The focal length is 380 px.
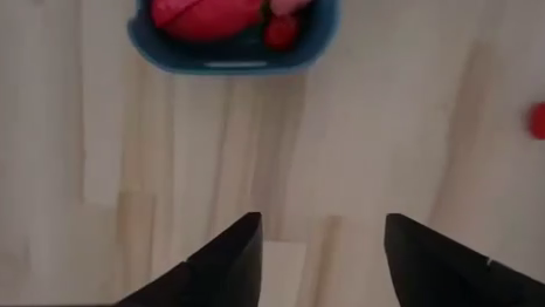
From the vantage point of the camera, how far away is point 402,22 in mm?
253

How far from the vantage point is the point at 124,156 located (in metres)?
0.261

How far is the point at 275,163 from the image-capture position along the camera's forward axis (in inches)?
10.65

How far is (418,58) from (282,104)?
0.327 feet

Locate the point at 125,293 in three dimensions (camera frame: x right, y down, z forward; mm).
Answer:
(-111, 106, 286)

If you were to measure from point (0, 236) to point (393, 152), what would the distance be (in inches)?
11.19

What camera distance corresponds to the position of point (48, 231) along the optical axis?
0.885ft

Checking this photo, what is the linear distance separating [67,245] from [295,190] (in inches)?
6.60

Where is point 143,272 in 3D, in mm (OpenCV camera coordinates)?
(-96, 89, 283)

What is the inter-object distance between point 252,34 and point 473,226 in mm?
227

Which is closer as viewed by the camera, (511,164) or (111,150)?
(111,150)

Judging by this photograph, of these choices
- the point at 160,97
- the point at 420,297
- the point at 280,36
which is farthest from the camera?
the point at 160,97

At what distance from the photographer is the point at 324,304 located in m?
0.302

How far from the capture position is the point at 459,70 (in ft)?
0.867

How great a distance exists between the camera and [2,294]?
0.278 meters

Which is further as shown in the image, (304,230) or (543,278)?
(543,278)

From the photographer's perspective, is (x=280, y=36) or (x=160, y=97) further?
(x=160, y=97)

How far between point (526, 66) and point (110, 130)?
0.297 meters

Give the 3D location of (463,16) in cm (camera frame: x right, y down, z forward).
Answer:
(13.1, -9.3, 25.5)

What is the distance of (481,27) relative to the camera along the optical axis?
0.258 meters

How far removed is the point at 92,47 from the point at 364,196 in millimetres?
210

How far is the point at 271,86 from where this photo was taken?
0.257 meters

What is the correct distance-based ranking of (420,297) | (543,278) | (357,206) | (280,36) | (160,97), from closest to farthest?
(420,297) < (280,36) < (160,97) < (357,206) < (543,278)
